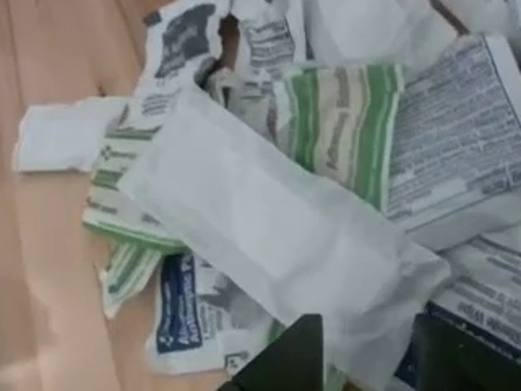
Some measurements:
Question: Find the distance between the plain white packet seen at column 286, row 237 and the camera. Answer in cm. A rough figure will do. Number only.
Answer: 12

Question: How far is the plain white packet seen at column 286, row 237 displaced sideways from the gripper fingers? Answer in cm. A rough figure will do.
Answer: left by 2

